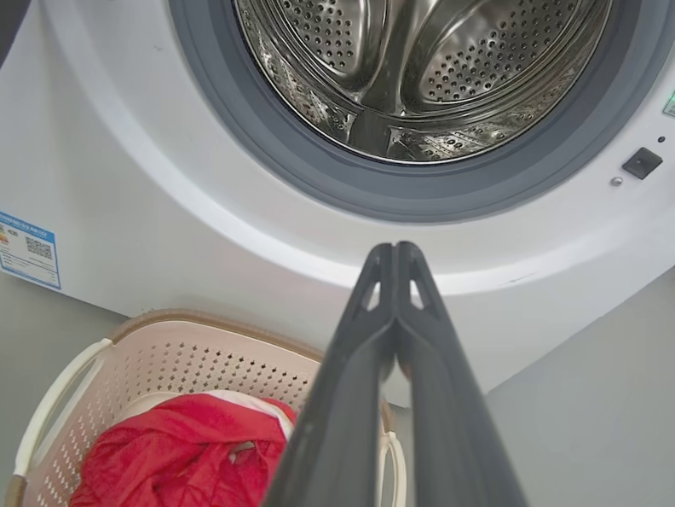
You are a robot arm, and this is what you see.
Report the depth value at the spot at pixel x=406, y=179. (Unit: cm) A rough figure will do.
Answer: 39 cm
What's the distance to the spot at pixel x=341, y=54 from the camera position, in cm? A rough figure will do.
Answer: 70 cm
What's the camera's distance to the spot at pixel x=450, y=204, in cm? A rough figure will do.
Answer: 36 cm
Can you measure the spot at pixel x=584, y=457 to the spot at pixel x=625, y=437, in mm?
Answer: 144 mm
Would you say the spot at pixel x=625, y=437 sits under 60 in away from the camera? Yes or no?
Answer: Yes
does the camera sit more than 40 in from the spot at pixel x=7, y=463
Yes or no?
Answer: No
